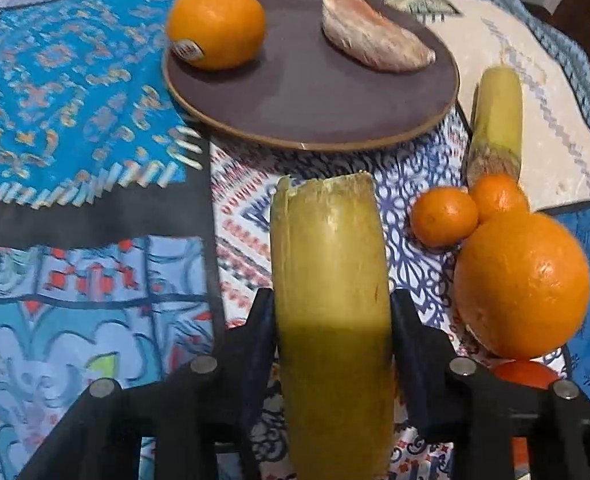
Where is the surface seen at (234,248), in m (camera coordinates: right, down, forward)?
(-0.027, 0.004, 0.158)

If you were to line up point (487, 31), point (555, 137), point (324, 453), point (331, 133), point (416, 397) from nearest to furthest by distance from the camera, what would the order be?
point (416, 397)
point (324, 453)
point (331, 133)
point (555, 137)
point (487, 31)

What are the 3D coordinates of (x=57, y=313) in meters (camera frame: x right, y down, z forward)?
(-0.111, 0.036, 0.134)

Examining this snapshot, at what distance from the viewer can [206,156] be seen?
0.572 feet

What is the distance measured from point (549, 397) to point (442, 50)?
0.230 m

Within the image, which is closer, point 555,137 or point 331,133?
point 331,133

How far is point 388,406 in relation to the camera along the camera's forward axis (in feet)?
0.344

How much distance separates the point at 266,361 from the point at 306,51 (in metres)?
0.201

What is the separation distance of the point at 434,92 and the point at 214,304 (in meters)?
0.174

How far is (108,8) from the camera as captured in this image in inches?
9.45

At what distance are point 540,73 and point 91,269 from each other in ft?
1.242

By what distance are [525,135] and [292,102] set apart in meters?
0.172

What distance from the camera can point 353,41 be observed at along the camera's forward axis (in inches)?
7.89

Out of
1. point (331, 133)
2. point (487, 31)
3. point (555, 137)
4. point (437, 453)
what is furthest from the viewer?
point (487, 31)

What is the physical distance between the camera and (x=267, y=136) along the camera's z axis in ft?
0.515

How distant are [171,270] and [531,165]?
0.757ft

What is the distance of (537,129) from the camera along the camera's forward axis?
21.4 centimetres

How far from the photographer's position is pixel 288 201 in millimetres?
110

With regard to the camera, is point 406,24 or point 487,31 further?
point 487,31

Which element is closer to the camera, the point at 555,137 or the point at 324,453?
the point at 324,453

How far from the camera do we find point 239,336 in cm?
9.4

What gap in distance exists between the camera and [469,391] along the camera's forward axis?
66 millimetres

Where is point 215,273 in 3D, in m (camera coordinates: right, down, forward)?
(-0.035, 0.015, 0.152)
